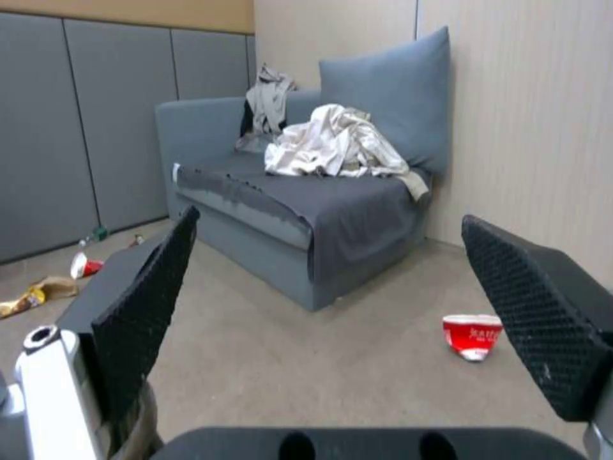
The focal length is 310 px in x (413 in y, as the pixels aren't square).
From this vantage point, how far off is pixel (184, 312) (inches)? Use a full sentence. Pixel (184, 312) is at a depth of 42.7 in.
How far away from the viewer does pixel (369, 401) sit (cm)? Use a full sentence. Pixel (369, 401) sits 72.2 cm from the camera.
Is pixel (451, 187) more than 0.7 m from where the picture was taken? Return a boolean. true
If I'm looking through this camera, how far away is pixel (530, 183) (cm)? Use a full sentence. The depth of pixel (530, 183) is 113.8 cm.
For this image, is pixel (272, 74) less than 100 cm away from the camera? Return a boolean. false
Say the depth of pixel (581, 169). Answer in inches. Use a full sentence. The z-distance from the camera to pixel (581, 169) is 40.4 in.
